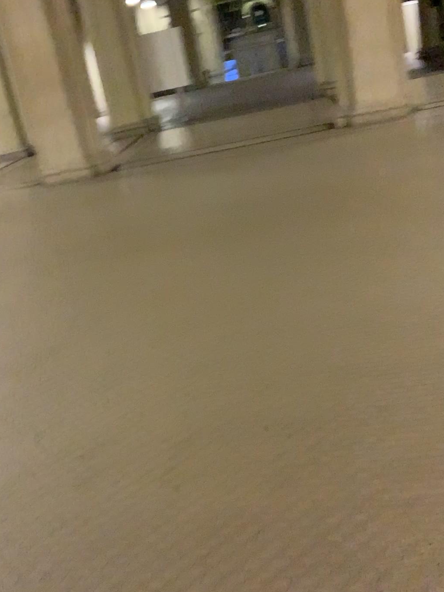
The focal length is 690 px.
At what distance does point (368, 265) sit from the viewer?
4037 mm

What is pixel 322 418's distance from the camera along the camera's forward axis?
104 inches

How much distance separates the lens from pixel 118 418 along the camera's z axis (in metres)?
2.95

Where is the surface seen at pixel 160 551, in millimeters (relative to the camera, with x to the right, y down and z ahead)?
(-186, 767, 2119)

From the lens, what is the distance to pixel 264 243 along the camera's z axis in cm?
481

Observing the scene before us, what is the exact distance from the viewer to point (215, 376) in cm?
315

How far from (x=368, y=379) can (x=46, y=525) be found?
1.35 metres

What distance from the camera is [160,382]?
319 centimetres

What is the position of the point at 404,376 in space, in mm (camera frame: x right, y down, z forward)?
(724, 318, 2807)

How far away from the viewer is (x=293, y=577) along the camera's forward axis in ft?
6.28

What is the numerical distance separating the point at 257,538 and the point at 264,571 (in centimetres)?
13

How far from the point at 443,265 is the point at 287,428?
1663 millimetres

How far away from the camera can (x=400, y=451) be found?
235 centimetres

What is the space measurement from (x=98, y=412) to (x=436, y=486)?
1.48m

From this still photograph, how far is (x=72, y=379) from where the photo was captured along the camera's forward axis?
3.41 metres

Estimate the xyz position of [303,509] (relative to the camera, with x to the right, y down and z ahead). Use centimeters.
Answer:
(25, 65, 217)
